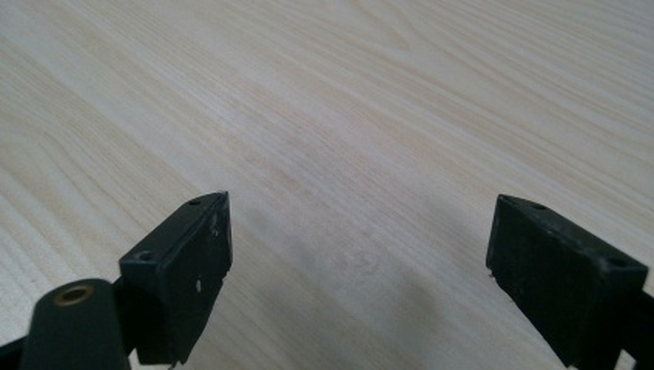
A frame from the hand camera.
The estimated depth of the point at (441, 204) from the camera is 0.141 metres.
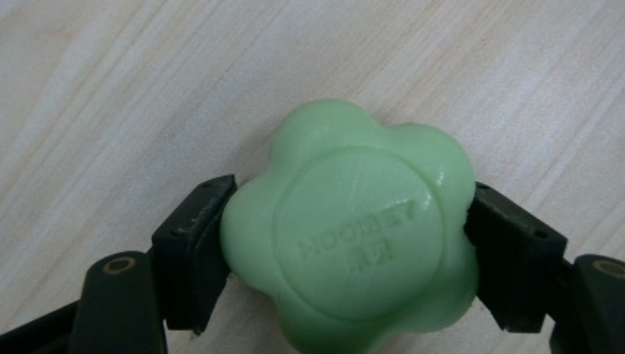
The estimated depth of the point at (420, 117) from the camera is 0.106 metres.
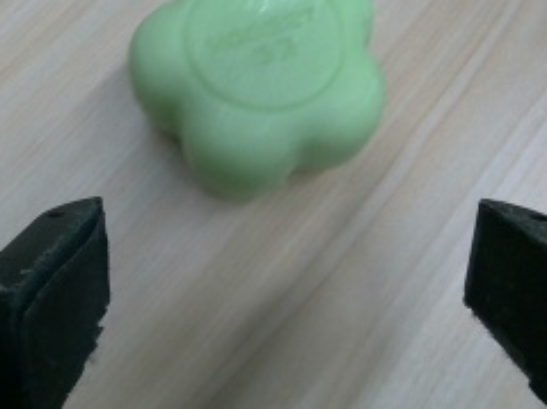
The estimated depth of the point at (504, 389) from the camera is 0.138 metres.
